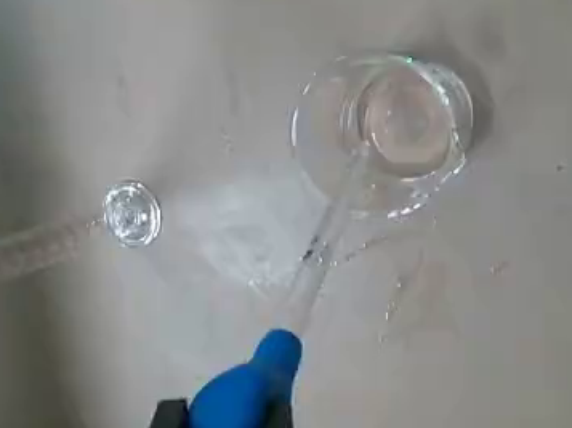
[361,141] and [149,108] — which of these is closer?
[361,141]

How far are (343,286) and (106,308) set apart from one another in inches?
9.42

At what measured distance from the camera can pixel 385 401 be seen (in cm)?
50.0

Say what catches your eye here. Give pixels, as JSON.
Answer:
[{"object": "beaker", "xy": [385, 130]}]

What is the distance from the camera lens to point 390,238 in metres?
0.470

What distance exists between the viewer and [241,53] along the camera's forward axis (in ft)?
1.587

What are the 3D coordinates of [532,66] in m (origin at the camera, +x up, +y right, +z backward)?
(0.096, 0.161, -0.410)

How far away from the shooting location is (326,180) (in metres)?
0.479

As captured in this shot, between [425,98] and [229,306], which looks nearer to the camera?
[425,98]

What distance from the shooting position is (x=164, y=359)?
0.574 meters

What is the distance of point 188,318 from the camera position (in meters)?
0.554

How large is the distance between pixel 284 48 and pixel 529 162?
19.4 centimetres

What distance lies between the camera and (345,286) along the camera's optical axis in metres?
0.491

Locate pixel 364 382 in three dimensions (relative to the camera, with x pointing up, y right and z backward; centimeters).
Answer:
(-13.6, 6.3, -50.3)

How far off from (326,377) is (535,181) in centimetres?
22.6

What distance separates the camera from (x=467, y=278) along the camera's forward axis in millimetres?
455

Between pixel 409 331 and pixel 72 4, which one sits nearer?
pixel 409 331

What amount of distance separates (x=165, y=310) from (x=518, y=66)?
1.160 feet
